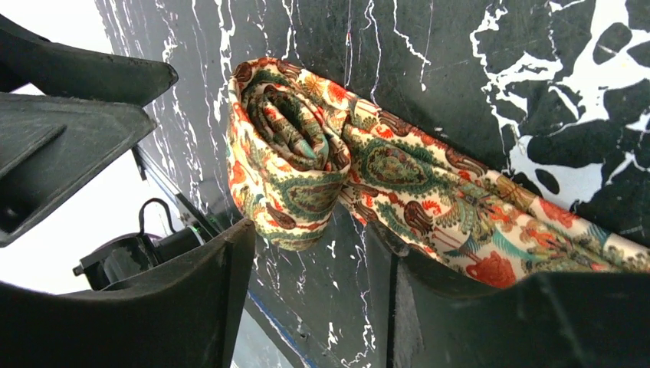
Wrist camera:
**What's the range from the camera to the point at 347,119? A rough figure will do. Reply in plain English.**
The depth is 164 mm.

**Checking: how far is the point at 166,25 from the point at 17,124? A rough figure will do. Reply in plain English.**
My estimate is 208 mm.

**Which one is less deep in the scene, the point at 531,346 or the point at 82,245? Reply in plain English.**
The point at 531,346, by the look of it.

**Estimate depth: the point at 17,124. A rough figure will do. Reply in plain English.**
Roughly 138 mm.

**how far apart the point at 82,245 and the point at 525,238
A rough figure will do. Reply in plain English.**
My estimate is 801 mm.

